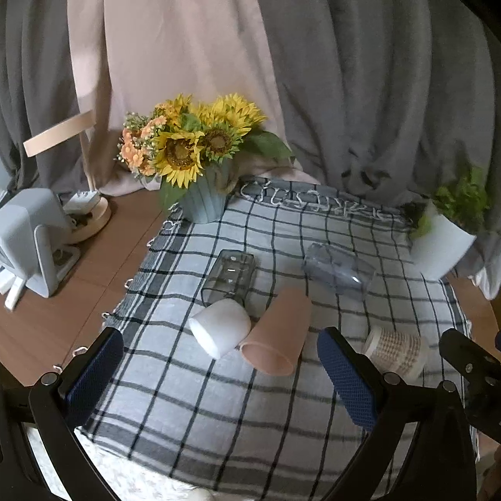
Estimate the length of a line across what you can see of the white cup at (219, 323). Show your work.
Actual span ≈ 6.1 cm
Endpoints: (208, 306), (235, 347)
Apparent span = √((235 - 208)² + (347 - 306)²) = 49 px
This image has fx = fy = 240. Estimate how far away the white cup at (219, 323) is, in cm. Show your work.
Distance from the camera = focal length × actual span / apparent span = 240 × 6.1 / 49 = 29.9 cm
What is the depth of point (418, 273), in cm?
38.5
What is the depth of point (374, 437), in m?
0.040
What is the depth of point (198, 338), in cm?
30.8
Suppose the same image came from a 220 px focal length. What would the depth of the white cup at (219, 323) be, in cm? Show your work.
Distance from the camera = focal length × actual span / apparent span = 220 × 6.1 / 49 = 27.4 cm
